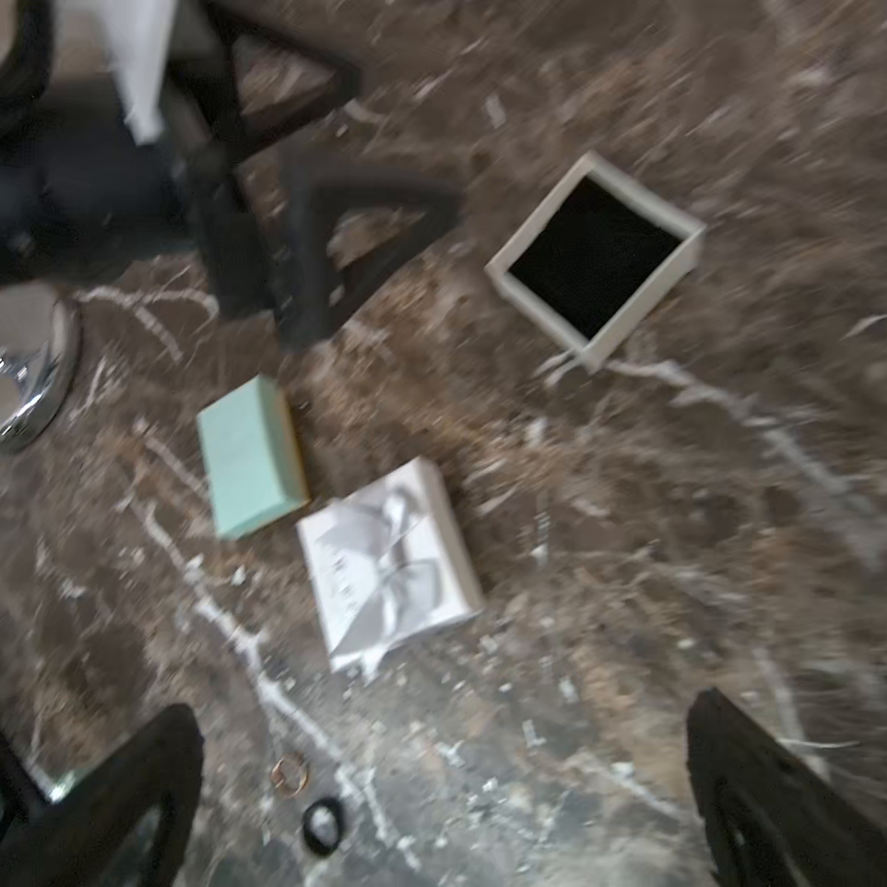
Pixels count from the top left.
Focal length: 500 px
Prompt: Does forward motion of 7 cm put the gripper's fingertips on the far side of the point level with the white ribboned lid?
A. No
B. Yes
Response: A. No

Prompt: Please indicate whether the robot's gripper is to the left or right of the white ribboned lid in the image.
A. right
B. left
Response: A. right

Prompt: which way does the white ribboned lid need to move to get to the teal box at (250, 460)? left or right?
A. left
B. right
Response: A. left

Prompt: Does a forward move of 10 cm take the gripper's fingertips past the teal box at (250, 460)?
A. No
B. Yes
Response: A. No

